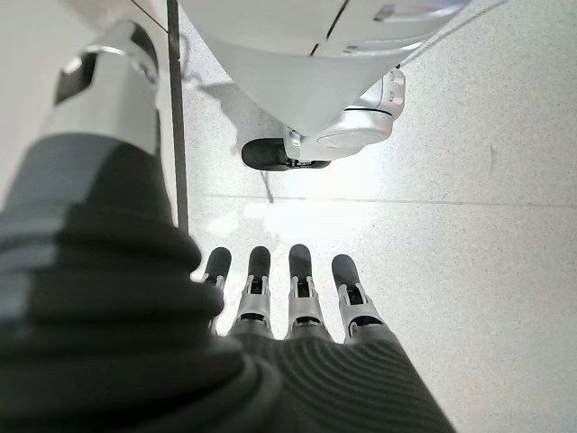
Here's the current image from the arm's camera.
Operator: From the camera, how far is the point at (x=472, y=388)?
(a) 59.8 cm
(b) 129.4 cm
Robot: a
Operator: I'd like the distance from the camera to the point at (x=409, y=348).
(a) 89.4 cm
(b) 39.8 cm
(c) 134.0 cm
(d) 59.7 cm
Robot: d
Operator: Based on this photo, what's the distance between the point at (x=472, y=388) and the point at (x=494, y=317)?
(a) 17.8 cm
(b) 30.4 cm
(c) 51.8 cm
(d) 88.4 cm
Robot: a
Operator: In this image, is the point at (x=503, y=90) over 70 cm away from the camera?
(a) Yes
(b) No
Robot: b
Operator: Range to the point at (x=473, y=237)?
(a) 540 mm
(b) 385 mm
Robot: a
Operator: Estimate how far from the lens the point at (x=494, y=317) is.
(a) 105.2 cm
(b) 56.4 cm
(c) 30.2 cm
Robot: b
